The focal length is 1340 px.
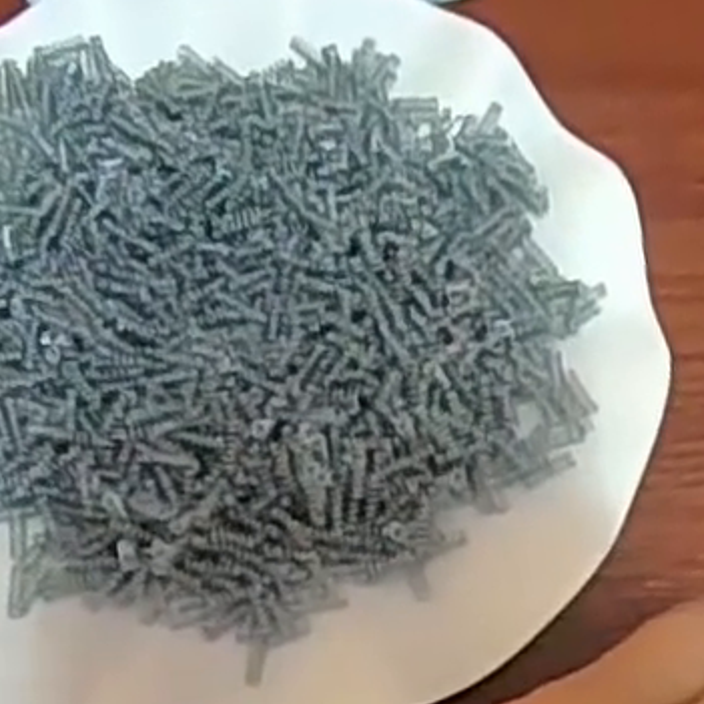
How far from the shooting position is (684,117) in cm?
35.3

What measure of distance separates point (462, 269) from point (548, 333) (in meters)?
0.024

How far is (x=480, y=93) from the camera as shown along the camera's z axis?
0.327 metres

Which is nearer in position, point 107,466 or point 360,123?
point 107,466

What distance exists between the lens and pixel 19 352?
289 millimetres

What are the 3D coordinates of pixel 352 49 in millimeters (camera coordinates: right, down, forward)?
(0, -73, 331)

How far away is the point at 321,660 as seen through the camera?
0.865ft

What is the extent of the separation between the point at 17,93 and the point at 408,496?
0.133 m

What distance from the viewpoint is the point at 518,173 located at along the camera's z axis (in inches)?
12.52

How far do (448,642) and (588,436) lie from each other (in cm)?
5.5

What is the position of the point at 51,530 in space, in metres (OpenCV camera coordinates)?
(-0.062, 0.037, 0.274)

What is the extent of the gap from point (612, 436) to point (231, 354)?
84mm

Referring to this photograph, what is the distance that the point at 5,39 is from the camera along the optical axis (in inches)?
12.70

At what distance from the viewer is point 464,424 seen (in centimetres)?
29.0

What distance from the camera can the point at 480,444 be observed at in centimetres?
28.8

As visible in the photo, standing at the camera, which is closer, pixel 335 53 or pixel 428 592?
pixel 428 592

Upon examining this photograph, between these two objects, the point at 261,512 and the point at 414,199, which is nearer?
the point at 261,512

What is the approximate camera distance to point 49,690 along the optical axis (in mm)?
252

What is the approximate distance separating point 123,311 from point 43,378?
0.024 m

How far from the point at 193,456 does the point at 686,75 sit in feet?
0.560

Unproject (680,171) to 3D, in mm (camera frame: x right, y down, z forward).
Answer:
(83, -45, 346)
